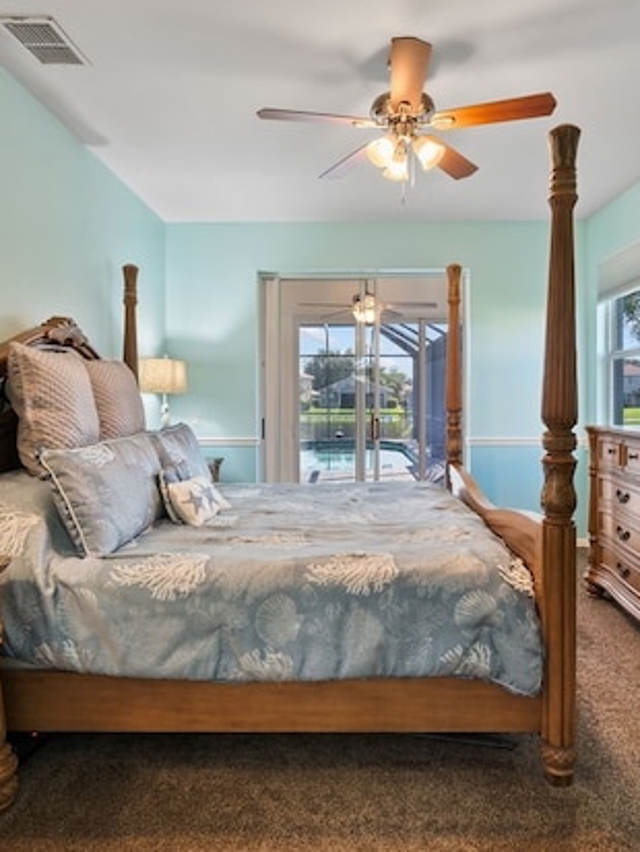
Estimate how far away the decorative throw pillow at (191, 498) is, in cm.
246.5
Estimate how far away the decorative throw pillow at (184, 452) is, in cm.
282.7
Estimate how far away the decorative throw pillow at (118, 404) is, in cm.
274.5
